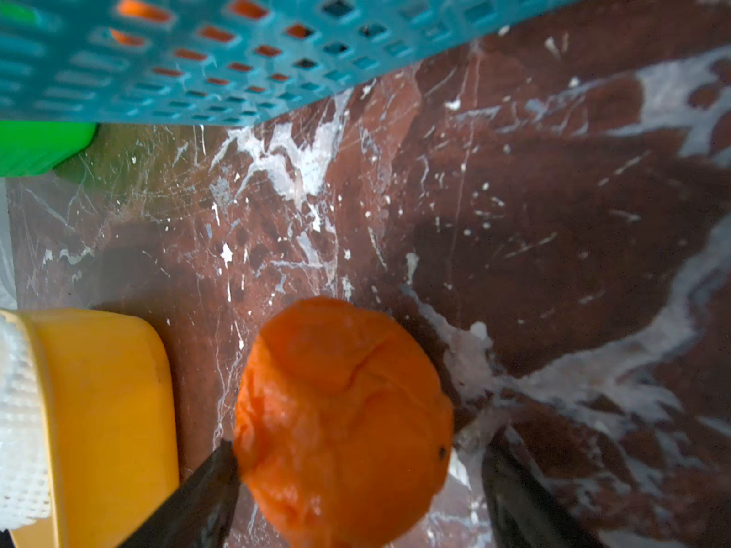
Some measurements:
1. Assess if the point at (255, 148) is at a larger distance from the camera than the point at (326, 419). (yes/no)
Yes
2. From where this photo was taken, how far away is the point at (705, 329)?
Close to 7.0 centimeters.
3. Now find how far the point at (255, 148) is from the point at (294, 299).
My estimate is 7.1 centimeters.
